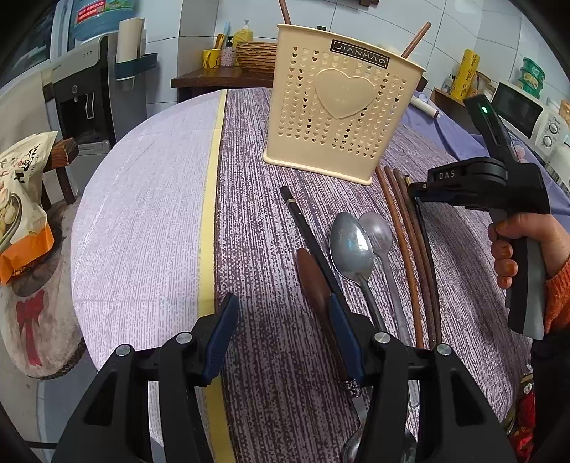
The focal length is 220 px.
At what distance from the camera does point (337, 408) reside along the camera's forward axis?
0.315 feet

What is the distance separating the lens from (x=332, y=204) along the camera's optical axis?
0.21 meters

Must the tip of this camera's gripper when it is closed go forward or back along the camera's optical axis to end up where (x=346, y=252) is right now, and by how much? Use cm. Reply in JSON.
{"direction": "forward", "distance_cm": 2.5}

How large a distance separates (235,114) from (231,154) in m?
0.14

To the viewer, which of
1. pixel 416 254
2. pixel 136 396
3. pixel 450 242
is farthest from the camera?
pixel 450 242

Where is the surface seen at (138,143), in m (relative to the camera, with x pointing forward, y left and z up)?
(0.235, 0.206, 0.136)

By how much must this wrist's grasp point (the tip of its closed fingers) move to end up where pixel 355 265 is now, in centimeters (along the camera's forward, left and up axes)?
(2.3, -5.2, 1.6)

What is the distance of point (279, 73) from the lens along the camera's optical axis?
0.15 meters

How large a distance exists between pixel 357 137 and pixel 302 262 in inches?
5.68

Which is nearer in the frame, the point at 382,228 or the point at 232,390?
the point at 232,390

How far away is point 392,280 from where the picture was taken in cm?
15.7

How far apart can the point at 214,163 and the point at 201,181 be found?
0.04 meters

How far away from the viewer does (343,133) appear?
0.20 metres

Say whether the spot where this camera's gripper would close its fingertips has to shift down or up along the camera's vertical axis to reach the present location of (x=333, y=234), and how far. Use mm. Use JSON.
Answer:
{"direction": "up", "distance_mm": 39}

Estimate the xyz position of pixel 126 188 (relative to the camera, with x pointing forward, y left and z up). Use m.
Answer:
(0.179, 0.164, 0.054)

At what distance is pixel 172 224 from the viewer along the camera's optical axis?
161mm

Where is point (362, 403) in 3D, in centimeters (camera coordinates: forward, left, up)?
(9.8, -4.7, -9.8)

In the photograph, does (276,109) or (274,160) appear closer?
(276,109)

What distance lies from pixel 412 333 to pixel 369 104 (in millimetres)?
201

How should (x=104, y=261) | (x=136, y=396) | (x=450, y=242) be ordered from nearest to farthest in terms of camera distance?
1. (x=136, y=396)
2. (x=104, y=261)
3. (x=450, y=242)

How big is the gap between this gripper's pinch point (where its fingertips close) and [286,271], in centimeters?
2.5

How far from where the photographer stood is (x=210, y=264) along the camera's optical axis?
0.14 m

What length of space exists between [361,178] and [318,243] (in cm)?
11.7

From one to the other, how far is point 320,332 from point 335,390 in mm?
39

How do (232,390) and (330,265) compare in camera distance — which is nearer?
(232,390)

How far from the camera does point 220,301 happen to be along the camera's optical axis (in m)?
0.13

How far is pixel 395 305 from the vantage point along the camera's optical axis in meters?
0.14
